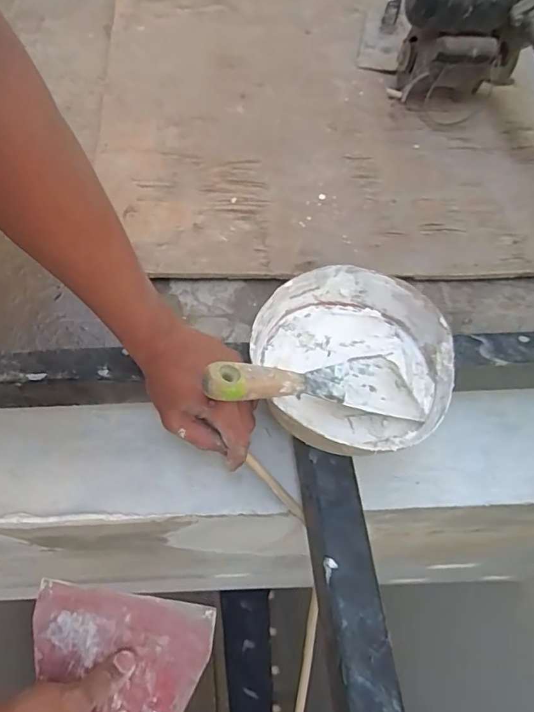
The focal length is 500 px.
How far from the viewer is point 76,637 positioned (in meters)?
0.443

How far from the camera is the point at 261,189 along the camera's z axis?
35.20 inches

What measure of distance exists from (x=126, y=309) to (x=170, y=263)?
409 millimetres

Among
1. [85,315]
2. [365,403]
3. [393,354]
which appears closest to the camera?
[365,403]

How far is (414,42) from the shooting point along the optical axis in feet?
3.260

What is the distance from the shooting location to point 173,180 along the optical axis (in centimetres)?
87.7

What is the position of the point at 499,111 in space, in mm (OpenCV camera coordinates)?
(432, -483, 1097)

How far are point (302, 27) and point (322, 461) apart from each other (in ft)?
3.606

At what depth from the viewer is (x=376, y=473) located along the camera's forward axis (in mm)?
543

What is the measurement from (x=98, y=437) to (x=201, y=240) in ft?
1.357

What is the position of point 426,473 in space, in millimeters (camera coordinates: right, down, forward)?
(152, 122, 556)

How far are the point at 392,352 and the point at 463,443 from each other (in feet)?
0.477

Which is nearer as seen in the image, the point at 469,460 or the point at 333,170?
the point at 469,460

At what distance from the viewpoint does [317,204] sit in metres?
0.890

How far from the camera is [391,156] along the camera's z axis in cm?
97.9

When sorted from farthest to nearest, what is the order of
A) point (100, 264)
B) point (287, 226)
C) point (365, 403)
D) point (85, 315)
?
1. point (287, 226)
2. point (85, 315)
3. point (365, 403)
4. point (100, 264)

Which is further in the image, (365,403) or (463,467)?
(463,467)

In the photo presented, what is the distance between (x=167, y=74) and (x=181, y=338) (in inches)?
32.77

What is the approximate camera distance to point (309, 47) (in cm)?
112.7

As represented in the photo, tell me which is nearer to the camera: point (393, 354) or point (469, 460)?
point (393, 354)

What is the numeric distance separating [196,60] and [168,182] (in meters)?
0.369

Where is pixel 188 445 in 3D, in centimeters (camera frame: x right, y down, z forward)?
(-9.3, 9.6, 52.5)

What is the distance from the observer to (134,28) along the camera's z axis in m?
1.102
